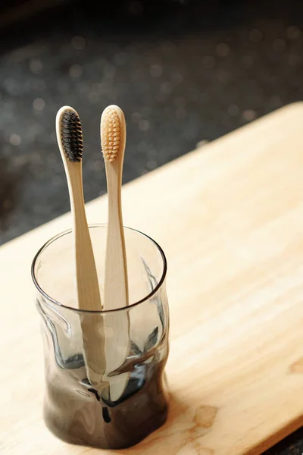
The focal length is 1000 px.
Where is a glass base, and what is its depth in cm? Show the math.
Location: (103, 413)
Opposite edges: (44, 416), (167, 403)
Span in the image = √((167 − 44)² + (416 − 403)²) = 124 px
Actual span ≈ 7.5 cm
Distance = focal length × actual span / span in the image = 1000 × 7.5 / 124 = 60.5 cm
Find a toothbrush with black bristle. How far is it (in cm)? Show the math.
Location: (81, 240)
Opposite edges: (67, 106), (97, 384)
Span in the image = √((97 − 67)² + (384 − 106)²) = 280 px
Actual span ≈ 15.3 cm
Distance = focal length × actual span / span in the image = 1000 × 15.3 / 280 = 54.6 cm
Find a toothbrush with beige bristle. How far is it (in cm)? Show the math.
Location: (116, 249)
Opposite edges: (114, 105), (116, 399)
Span in the image = √((116 − 114)² + (399 − 105)²) = 294 px
Actual span ≈ 16.2 cm
Distance = focal length × actual span / span in the image = 1000 × 16.2 / 294 = 55.1 cm
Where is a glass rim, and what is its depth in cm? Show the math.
Location: (97, 311)
Opposite edges: (32, 273), (165, 273)
Span in the image = 165 − 32 = 133 px
Actual span ≈ 7.9 cm
Distance = focal length × actual span / span in the image = 1000 × 7.9 / 133 = 59.4 cm
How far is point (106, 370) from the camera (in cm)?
57.8
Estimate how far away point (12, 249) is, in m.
0.75
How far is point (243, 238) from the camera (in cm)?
76.3
